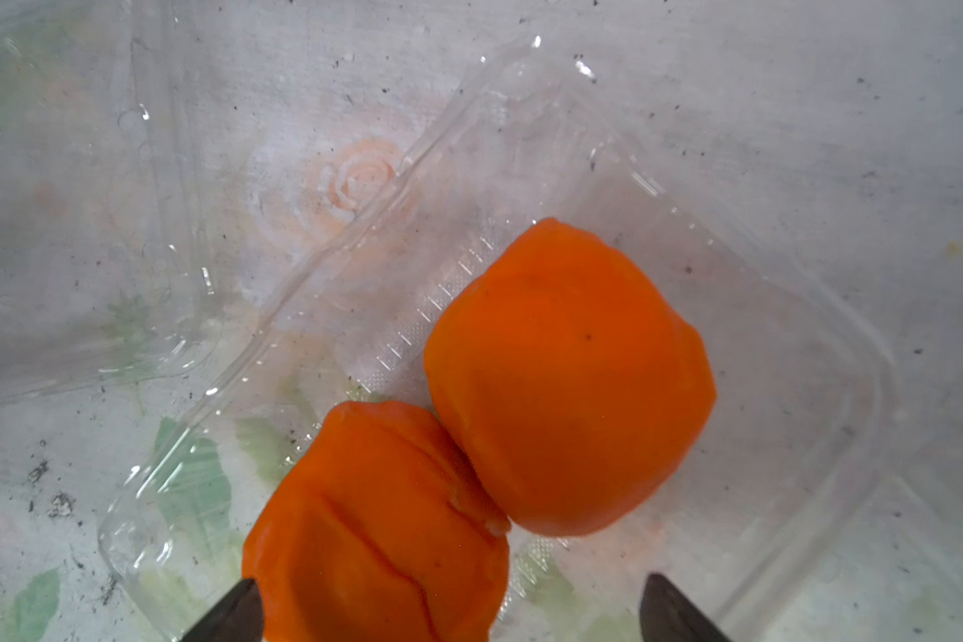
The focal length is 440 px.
The approach-axis offset between the TCP and the clamshell seen at column 838, row 370 is 7.6 cm.
The TCP must translate sideways to align with the clamshell seen at column 838, row 370, by 13.9 cm to the right.
